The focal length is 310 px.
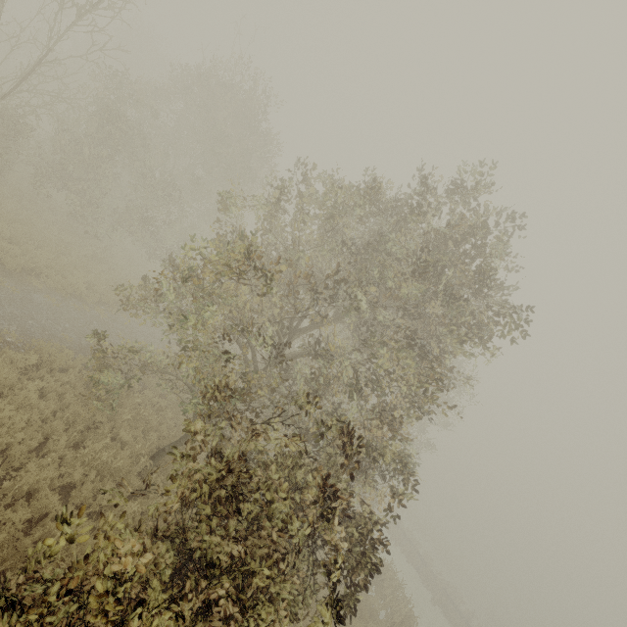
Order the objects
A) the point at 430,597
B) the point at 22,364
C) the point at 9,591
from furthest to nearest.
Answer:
the point at 430,597 > the point at 22,364 > the point at 9,591

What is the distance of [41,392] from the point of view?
887 centimetres

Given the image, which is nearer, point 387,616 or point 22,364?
point 22,364

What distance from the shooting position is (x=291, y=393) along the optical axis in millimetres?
11344

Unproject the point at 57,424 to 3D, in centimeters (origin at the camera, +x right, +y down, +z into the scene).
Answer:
(-661, 287, 809)

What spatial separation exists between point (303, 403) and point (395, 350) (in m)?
2.98

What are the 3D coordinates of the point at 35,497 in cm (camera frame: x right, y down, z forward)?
(-583, 386, 659)

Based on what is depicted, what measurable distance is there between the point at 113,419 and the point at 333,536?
29.9 feet

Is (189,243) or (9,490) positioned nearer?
(9,490)

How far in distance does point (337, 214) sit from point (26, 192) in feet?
55.1

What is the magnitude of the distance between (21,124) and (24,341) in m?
11.4

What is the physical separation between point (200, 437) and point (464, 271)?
6.48 m

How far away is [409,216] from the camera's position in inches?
279

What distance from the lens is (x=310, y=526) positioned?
4504mm

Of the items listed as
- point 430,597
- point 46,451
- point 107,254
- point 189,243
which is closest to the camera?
point 46,451

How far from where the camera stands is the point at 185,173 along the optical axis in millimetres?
21578

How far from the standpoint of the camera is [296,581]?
4.50 m

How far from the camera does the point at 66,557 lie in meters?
6.24

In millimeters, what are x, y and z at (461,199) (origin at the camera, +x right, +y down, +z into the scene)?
(3340, -2568, 7055)

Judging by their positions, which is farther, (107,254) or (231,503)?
(107,254)

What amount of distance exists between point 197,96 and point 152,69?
25.9m
